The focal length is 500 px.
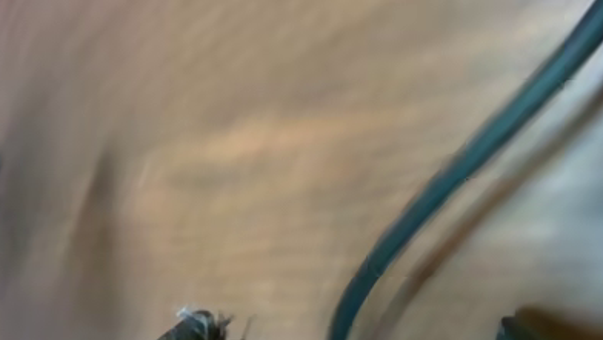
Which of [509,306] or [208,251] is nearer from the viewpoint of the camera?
[509,306]

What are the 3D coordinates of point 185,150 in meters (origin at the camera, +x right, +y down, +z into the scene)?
(-0.039, -0.007, 0.178)

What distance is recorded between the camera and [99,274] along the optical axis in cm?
21.5

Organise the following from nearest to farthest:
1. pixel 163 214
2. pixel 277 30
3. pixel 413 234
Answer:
pixel 413 234 → pixel 277 30 → pixel 163 214

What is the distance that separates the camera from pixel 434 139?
0.371 feet

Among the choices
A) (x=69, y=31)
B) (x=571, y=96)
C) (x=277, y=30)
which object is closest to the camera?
(x=571, y=96)

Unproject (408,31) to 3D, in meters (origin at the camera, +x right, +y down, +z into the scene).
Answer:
(0.026, -0.034, 0.118)

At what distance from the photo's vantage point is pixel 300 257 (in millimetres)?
141

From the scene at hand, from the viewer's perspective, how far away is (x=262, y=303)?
5.93 inches

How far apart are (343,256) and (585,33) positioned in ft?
0.253

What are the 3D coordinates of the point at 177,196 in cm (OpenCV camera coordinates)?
(-4.2, 0.9, 18.1)

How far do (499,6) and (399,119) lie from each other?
0.112 ft

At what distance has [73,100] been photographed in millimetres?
235

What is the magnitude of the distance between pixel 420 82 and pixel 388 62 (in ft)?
0.036

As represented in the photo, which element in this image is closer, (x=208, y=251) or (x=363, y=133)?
(x=363, y=133)

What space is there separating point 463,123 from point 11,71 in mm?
260

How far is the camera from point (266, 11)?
0.152m

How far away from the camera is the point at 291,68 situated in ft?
0.474

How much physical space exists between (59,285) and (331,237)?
6.32 inches

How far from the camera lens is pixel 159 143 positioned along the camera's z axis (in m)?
0.188

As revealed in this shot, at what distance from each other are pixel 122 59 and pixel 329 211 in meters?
0.121

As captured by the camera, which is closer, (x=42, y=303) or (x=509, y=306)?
(x=509, y=306)

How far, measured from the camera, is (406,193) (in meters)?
0.118
